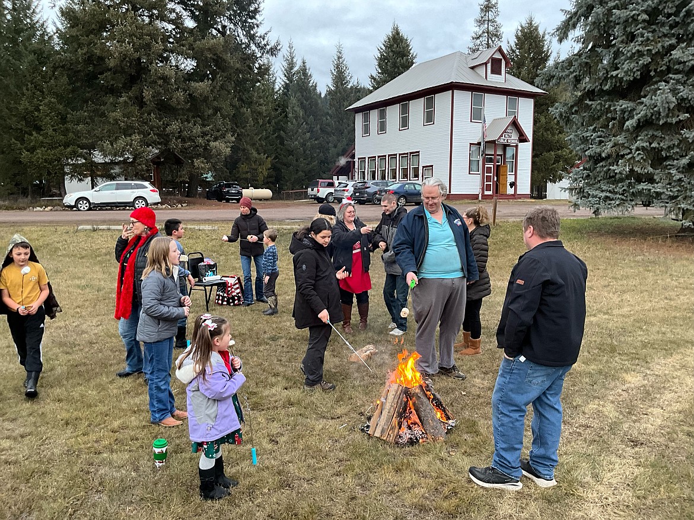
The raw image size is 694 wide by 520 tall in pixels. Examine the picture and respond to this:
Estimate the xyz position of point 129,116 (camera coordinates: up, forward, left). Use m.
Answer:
(7.36, 26.56, 11.15)

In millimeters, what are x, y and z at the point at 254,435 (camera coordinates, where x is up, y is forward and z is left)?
(-1486, 4383, 780)

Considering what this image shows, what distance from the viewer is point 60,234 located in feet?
49.8

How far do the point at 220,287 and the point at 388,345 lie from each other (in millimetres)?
3648

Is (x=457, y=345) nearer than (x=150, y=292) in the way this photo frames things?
No

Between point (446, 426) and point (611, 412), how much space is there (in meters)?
1.63

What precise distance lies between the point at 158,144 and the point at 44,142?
608 centimetres

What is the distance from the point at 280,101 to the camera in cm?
4838

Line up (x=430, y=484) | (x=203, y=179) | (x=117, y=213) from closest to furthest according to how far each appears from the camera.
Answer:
1. (x=430, y=484)
2. (x=117, y=213)
3. (x=203, y=179)

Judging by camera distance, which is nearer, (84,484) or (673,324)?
(84,484)

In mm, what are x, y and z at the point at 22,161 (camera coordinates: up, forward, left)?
(5362, 28203, 17683)

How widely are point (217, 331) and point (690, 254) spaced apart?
13.3 m

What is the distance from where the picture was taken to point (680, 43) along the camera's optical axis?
1314cm

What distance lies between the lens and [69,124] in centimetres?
2811

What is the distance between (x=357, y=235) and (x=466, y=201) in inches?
823

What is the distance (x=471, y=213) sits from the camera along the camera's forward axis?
620 centimetres

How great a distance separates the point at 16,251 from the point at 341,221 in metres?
3.84

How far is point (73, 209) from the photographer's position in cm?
2419

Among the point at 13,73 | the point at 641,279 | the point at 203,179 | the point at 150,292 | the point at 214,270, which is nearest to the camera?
the point at 150,292

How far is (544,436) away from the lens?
11.6ft

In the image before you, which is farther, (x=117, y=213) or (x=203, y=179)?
(x=203, y=179)

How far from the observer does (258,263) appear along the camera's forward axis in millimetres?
9039

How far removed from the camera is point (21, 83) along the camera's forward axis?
2800cm
